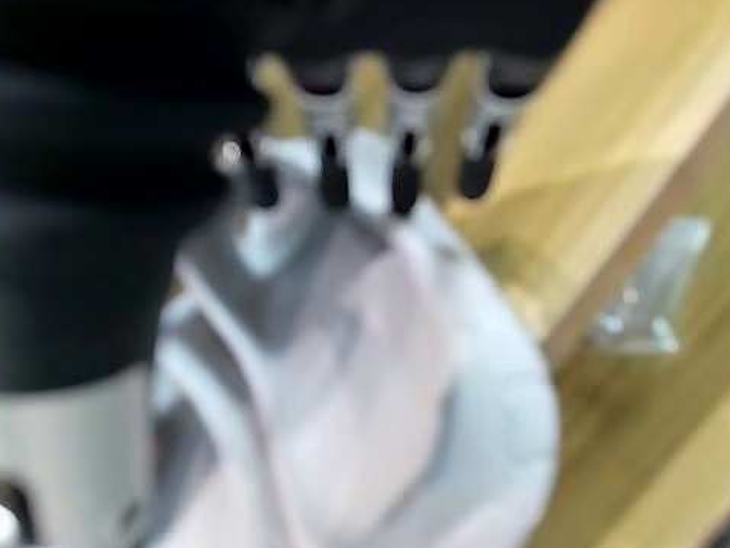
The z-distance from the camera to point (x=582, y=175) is 14 centimeters.
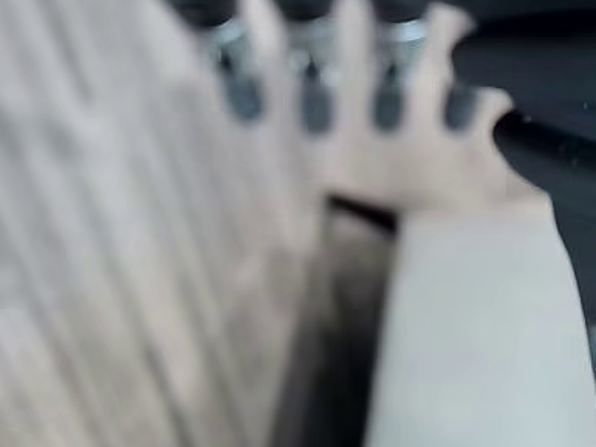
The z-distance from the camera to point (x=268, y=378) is 52 centimeters.
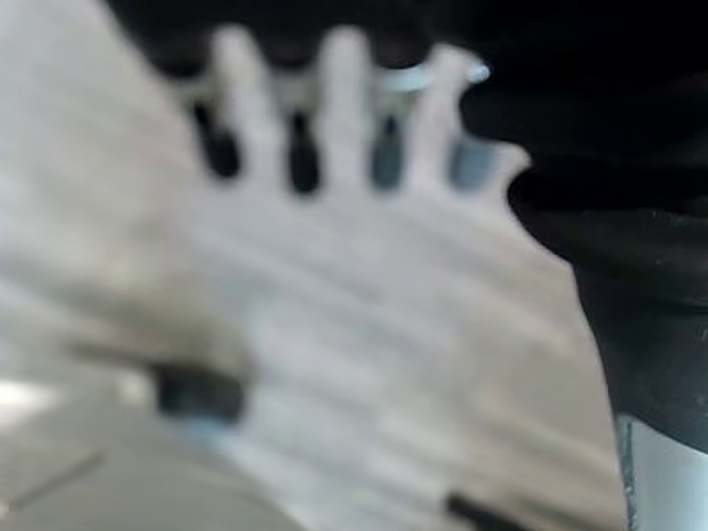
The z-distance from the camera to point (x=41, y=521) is 16 centimeters.
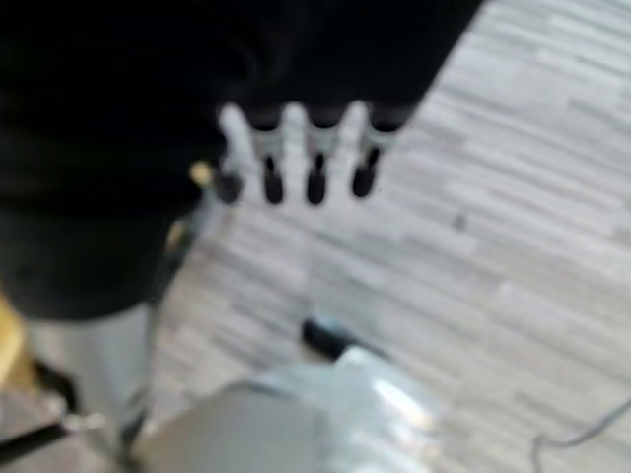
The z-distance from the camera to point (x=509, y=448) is 50 centimeters.
